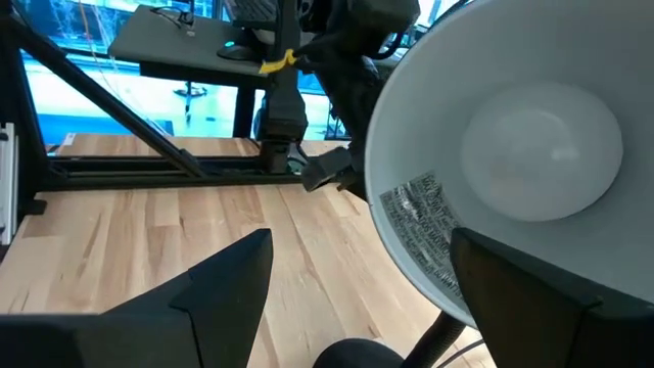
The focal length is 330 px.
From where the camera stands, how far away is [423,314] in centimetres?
45.9

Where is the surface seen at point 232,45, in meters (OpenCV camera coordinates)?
(-0.269, -0.375, 0.878)

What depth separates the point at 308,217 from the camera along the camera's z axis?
0.586 m

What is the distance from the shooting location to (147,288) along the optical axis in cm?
39.4

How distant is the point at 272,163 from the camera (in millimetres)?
625

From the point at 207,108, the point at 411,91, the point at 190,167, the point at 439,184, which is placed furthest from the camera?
the point at 207,108

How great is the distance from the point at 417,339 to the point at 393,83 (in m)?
0.372

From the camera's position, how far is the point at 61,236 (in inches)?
16.97

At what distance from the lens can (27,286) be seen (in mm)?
364

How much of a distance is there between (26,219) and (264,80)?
1.947ft

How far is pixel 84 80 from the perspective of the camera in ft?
1.431

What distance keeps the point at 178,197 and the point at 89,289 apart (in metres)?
0.201

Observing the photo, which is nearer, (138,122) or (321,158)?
(321,158)

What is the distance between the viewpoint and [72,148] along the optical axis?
23.31 inches

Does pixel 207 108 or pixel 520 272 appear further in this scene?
pixel 207 108

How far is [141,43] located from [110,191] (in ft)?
1.623

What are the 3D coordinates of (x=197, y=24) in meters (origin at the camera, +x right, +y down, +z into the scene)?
(-0.430, -0.512, 1.039)
